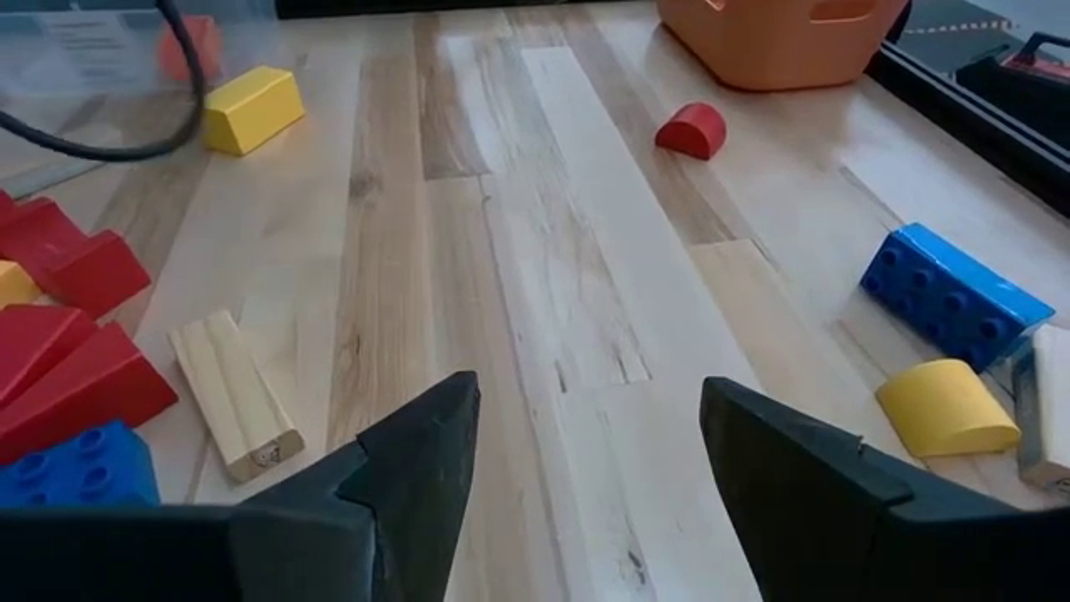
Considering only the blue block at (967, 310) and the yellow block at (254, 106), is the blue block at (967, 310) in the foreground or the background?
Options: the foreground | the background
the foreground
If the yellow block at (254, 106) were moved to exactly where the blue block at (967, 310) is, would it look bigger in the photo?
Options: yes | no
yes
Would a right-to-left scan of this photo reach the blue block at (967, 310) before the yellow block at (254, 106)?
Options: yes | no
yes
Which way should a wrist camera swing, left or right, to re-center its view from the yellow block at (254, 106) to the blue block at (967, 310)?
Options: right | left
right
